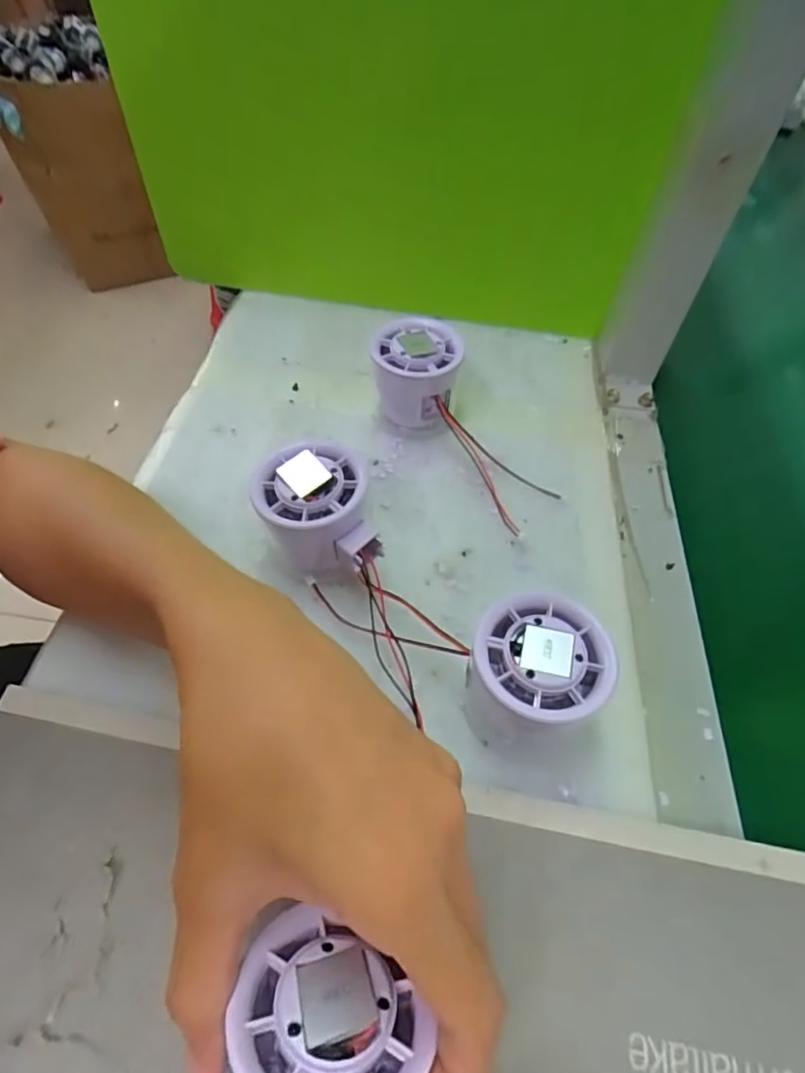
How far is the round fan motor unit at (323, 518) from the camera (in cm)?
30.1
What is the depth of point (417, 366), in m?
0.347
